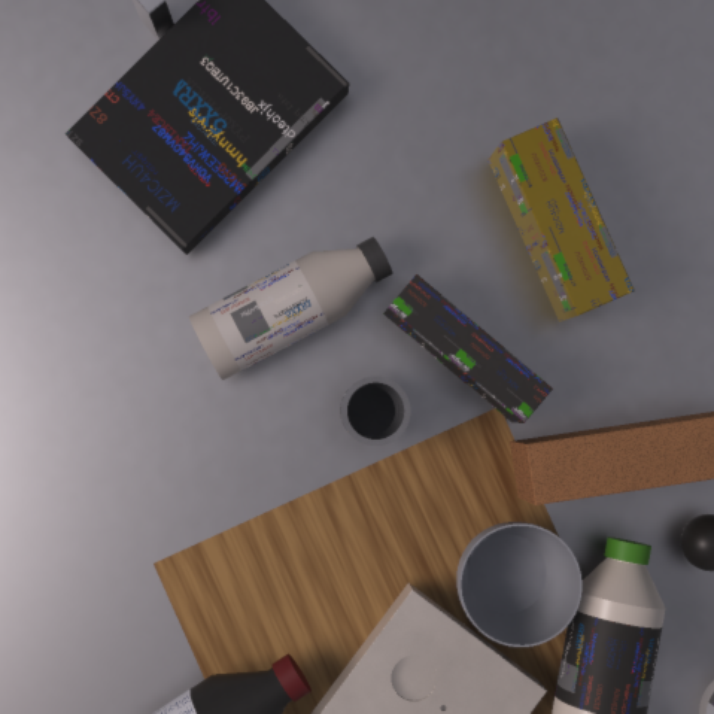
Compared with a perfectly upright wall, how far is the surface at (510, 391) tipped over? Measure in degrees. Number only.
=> 90
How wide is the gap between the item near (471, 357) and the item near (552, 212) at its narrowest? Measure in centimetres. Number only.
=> 4.7
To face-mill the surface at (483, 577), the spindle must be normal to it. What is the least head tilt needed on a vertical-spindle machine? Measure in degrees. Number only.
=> 0
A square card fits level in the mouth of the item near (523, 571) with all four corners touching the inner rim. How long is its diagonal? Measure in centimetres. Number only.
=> 7.9
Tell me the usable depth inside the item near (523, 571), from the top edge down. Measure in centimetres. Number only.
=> 5.8
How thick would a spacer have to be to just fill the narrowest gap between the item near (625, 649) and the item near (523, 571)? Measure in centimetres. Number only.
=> 0.3
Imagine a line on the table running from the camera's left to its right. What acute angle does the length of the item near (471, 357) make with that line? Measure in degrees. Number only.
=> 40
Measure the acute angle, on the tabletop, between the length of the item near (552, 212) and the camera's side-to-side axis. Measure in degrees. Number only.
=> 67
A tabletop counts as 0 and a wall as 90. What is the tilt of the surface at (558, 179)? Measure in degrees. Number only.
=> 0
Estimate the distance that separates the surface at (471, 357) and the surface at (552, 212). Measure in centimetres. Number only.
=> 11.1
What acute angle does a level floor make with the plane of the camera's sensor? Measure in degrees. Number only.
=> 3
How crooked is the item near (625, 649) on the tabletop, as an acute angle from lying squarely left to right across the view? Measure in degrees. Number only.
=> 79
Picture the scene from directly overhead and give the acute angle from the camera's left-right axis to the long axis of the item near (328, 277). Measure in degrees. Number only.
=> 28
